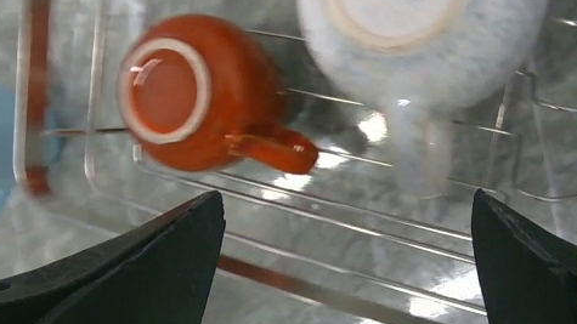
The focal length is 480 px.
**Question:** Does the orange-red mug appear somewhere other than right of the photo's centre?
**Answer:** yes

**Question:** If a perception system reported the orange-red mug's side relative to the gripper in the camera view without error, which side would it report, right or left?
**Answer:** left

